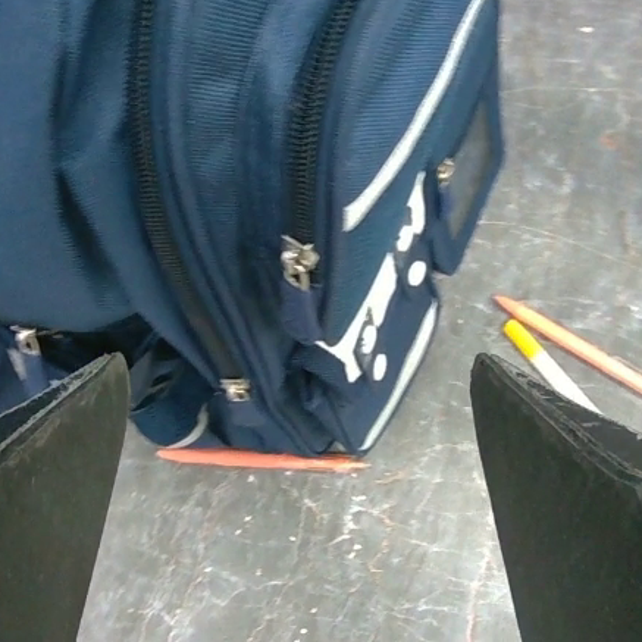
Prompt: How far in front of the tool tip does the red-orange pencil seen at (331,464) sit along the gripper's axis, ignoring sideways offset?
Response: Around 104 millimetres.

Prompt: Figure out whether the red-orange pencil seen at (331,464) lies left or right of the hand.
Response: Right.

